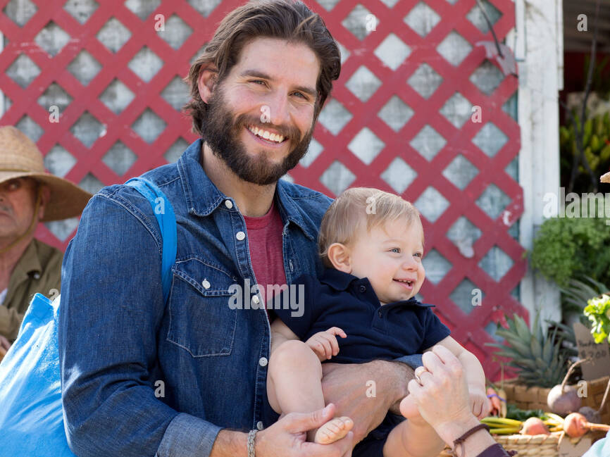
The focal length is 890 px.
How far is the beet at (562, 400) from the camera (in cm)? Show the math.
Opposite edges: (547, 400), (581, 400)
Physical size ≈ 11.8 cm
Size in the image = 581 - 547 = 34 px
Distance = focal length · physical size / size in the image = 890 · 11.8 / 34 = 308.9 cm
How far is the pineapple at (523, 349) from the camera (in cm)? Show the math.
Opposite edges: (488, 344), (568, 366)
Physical size ≈ 32.0 cm
Size in the image = √((568 - 488)² + (366 - 344)²) = 83 px
Distance = focal length · physical size / size in the image = 890 · 32.0 / 83 = 343.1 cm
